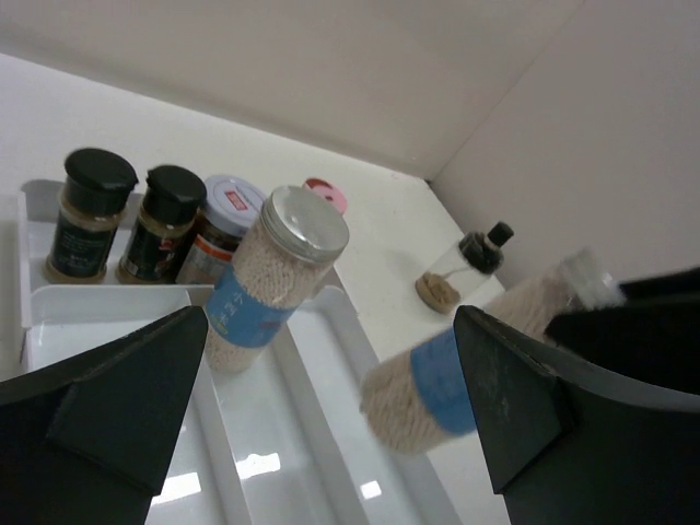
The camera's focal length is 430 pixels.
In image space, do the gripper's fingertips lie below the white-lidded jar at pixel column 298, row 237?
yes
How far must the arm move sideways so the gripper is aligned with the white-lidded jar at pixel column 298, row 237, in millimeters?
21 to the left
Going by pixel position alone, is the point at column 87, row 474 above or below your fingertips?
below
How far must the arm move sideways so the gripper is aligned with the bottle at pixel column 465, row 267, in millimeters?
160 to the right
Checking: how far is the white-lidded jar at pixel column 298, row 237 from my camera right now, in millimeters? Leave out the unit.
249
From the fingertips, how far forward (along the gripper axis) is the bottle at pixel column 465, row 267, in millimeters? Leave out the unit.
260
